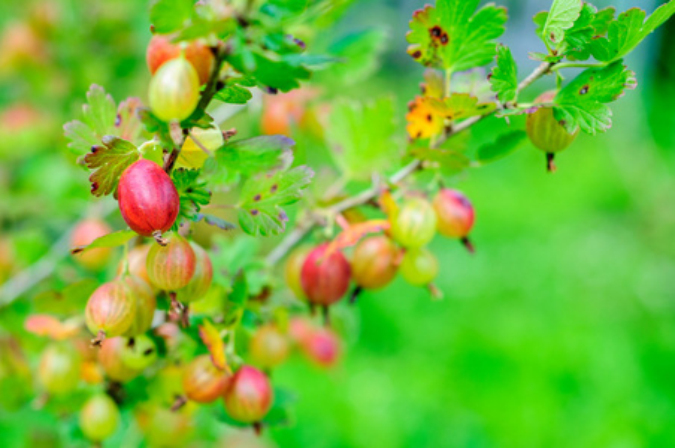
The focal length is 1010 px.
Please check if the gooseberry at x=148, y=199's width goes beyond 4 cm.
No.
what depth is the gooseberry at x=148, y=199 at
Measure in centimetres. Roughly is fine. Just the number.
26
